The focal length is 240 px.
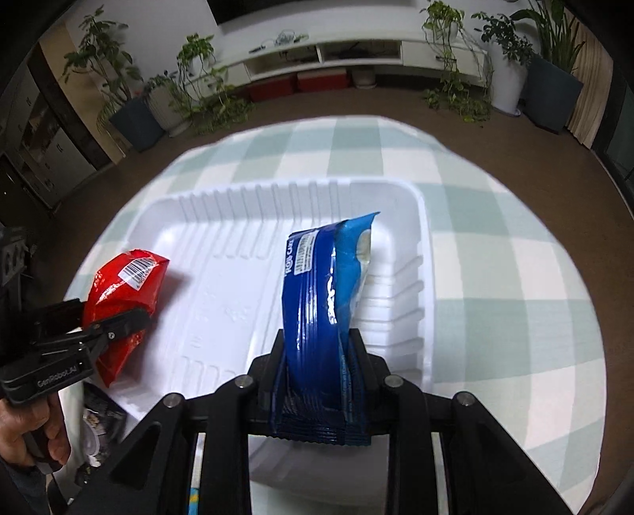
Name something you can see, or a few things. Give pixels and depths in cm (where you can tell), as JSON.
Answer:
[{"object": "blue snack packet", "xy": [329, 285], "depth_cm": 9.0}, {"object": "red packet", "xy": [126, 285], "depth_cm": 14.0}, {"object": "low white shelf", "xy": [336, 52]}]

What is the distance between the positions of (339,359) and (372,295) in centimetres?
6.3

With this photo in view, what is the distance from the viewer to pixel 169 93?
1.166 metres

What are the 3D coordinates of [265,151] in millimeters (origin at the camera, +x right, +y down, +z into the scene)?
(-58, -135, 238)

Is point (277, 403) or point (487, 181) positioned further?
point (487, 181)

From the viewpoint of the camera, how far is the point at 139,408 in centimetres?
10.7

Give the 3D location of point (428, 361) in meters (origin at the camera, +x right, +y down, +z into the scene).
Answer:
(0.046, 0.037, 0.089)

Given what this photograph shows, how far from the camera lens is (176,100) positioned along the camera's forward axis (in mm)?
1241

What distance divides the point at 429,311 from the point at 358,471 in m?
0.089

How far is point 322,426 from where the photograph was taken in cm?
7.9

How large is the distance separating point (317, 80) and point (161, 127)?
4.546 feet

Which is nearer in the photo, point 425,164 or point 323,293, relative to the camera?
point 323,293

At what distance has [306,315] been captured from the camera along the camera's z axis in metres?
0.089

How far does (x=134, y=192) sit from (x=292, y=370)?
1794 millimetres

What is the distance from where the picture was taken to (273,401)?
0.215ft

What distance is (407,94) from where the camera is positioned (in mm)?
1123

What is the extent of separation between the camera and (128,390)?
125 millimetres

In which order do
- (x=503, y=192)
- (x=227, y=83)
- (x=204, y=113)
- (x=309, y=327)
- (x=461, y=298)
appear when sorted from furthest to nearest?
(x=204, y=113) → (x=227, y=83) → (x=503, y=192) → (x=461, y=298) → (x=309, y=327)
